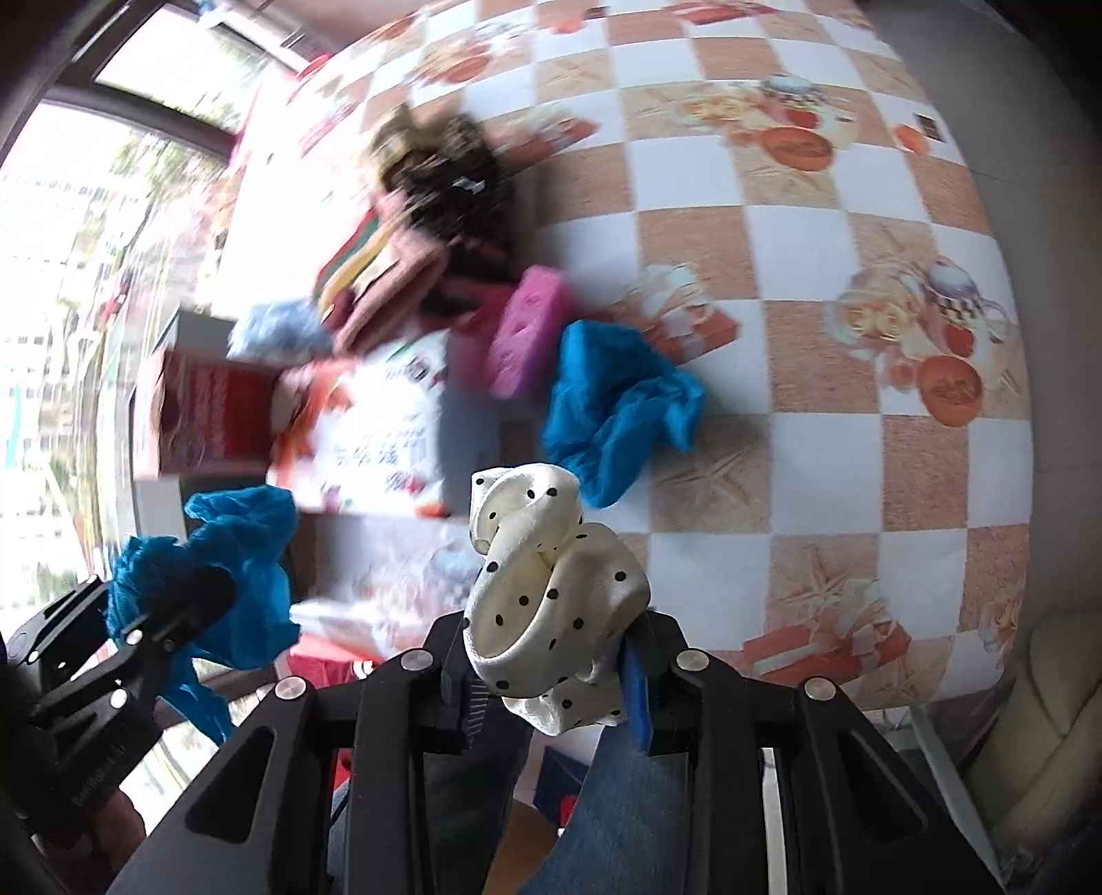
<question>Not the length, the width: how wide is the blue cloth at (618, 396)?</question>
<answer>0.065 metres.</answer>
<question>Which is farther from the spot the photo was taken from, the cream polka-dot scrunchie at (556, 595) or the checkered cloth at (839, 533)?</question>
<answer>The checkered cloth.</answer>
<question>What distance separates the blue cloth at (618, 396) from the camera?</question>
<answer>0.187 metres.</answer>
